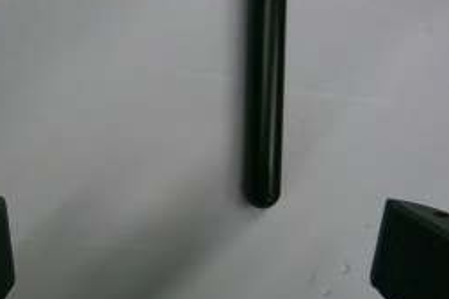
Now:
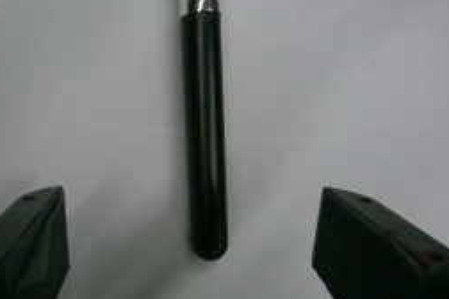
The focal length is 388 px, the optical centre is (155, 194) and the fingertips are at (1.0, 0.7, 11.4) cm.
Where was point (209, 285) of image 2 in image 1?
[257, 232]
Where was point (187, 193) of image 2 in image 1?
[243, 144]
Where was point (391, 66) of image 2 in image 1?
[445, 31]
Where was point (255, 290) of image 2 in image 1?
[300, 243]
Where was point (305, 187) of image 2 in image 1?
[354, 146]
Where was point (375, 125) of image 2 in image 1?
[426, 90]
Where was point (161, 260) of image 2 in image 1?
[209, 207]
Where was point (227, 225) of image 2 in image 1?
[280, 177]
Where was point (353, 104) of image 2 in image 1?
[406, 66]
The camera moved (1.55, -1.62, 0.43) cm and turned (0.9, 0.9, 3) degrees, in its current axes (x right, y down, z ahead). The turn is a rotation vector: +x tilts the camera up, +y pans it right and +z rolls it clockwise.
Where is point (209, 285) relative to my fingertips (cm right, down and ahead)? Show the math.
Same point in image 1: (257, 232)
Lens distortion: small
With the camera's turn undone = (257, 232) rotated by (-0.9, -0.9, -3) degrees = (253, 233)
Shift in y = 233 - 285 = -52 px
Pixels from centre = 233 - 194 = 39 px
Depth = (focal length · move down - pixels from centre · move ahead) / shift = (388 · (-1.62) - 39 · 0.43) / (-52) = (-628.56 - 16.77) / (-52) = -645.33 / (-52) = 12.4 cm
Right of the camera = (x - centre x) · depth / focal length = (209 - 155) · 12.4 / 388 = 1.7 cm
Down from the camera = (y - centre y) · depth / focal length = (285 - 194) · 12.4 / 388 = 2.9 cm
From the fingertips = (right, down, depth) - fingertips = (1.7, 2.9, 12.4) - (1.0, 0.7, 11.4) = (0.7, 2.2, 1.0) cm
Would the fingertips close on that exact spot? no
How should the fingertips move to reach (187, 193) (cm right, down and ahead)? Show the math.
Same point in image 1: (243, 144)
Lens distortion: small
With the camera's turn undone = (243, 144) rotated by (-0.9, -0.9, -3) degrees = (234, 146)
Shift in x = 234 - 187 = 47 px
Pixels from centre = 234 - 155 = 79 px
Depth = (focal length · move right - pixels from centre · move ahead) / shift = (388 · 1.55 - 79 · 0.43) / 47 = (601.4 - 33.97) / 47 = 567.43 / 47 = 12.1 cm
Right of the camera = (x - centre x) · depth / focal length = (187 - 155) · 12.1 / 388 = 1.0 cm
Down from the camera = (y - centre y) · depth / focal length = (193 - 194) · 12.1 / 388 = 0.0 cm
From the fingertips = (right, down, depth) - fingertips = (1.0, 0.0, 12.1) - (1.0, 0.7, 11.4) = (0.0, -0.7, 0.7) cm
Would the fingertips close on that exact spot? maybe
